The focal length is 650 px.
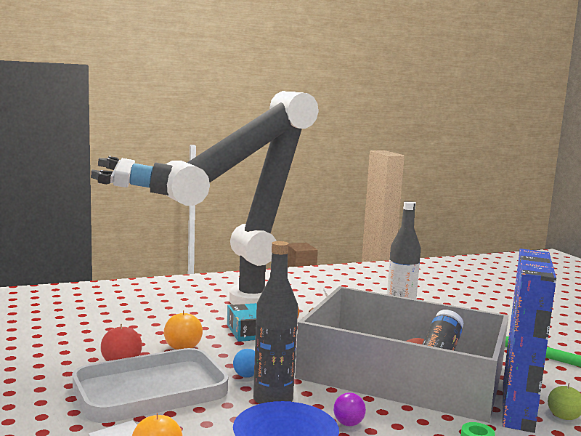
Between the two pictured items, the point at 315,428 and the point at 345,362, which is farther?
the point at 345,362

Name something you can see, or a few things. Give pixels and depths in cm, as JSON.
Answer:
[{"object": "ball", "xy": [349, 409], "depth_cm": 112.2}, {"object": "box", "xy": [242, 321], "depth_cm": 147.8}, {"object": "jar", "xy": [444, 330], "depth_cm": 126.6}]

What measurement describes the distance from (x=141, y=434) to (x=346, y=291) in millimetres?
659

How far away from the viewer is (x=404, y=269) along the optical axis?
1630 millimetres

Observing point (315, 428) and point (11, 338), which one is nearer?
point (315, 428)

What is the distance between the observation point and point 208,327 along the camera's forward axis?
1.56m

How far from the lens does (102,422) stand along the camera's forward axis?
44.08 inches

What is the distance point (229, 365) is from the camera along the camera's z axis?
4.477 feet

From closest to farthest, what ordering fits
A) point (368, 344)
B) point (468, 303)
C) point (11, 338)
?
point (368, 344) < point (11, 338) < point (468, 303)

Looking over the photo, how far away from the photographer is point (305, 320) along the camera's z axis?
130.7 cm

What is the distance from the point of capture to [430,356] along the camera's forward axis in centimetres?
120.2

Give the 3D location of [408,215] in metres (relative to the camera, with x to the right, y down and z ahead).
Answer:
(0.293, -0.006, 1.624)

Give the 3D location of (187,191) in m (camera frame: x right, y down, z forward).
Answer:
(-0.228, -0.059, 1.453)

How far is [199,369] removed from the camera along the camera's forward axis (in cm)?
133.1

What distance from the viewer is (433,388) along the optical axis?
121.1 centimetres

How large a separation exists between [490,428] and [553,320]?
696mm

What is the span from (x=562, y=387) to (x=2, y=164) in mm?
1824

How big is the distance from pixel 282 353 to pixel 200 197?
0.45 m
